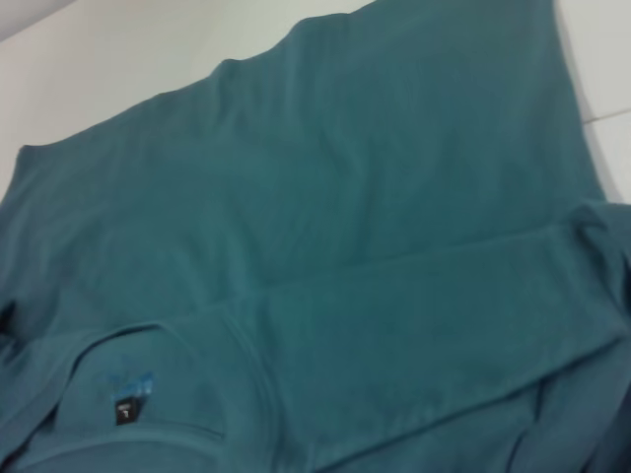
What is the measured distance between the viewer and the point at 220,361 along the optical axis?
0.316 m

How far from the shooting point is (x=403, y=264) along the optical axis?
0.990ft

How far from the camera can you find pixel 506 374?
0.242m

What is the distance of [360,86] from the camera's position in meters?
0.423

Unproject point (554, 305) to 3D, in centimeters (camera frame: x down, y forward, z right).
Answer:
(2.8, 24.8, 9.6)

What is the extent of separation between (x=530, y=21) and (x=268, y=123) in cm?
19.3

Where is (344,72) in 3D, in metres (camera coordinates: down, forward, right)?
(-0.123, 0.445, 0.017)

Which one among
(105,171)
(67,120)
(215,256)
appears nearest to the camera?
(215,256)

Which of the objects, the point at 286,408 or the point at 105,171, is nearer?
the point at 286,408

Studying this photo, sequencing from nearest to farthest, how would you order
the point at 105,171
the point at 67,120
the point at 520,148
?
the point at 520,148 → the point at 105,171 → the point at 67,120

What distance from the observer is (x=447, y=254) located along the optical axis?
0.294 metres

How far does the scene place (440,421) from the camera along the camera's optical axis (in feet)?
0.801

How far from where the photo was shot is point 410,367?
0.864 ft

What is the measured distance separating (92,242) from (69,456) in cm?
18.5

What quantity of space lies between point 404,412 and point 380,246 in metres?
0.097

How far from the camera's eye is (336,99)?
42.8 cm

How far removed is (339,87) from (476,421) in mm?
273

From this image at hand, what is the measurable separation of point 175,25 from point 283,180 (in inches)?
14.81

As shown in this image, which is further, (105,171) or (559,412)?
(105,171)

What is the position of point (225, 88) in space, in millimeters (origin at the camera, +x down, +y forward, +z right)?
(-131, 523, -84)

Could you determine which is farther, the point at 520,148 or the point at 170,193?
the point at 170,193

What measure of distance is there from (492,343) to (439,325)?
1.04 inches

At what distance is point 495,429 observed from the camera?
0.762ft
